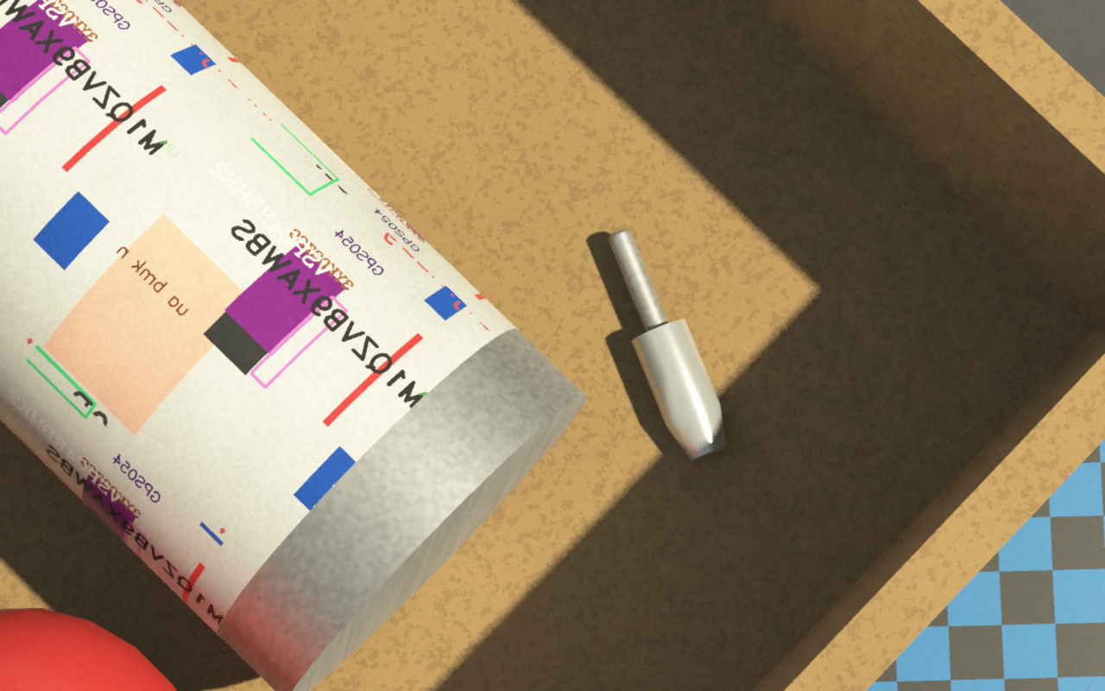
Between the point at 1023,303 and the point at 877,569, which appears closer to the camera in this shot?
the point at 877,569

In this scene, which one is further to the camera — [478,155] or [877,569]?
[478,155]

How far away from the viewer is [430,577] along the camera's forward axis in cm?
46.9

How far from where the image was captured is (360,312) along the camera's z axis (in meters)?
0.412

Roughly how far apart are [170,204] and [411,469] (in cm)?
5.3

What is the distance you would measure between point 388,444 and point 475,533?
6.8 cm

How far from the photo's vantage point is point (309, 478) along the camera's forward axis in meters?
0.405

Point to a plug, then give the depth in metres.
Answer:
(671,361), 0.464 metres

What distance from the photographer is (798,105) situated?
479 mm

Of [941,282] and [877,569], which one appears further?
[941,282]

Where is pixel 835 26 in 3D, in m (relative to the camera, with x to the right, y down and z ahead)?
(0.046, -0.052, 0.453)

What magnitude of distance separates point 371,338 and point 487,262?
0.068 meters

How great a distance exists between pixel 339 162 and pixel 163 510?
62 millimetres

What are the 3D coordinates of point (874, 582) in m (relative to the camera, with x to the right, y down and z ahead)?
(0.049, 0.036, 0.422)

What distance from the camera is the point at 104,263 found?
409 millimetres

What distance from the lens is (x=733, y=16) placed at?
481 mm

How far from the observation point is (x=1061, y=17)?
484 millimetres

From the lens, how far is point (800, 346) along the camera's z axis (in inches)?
18.66
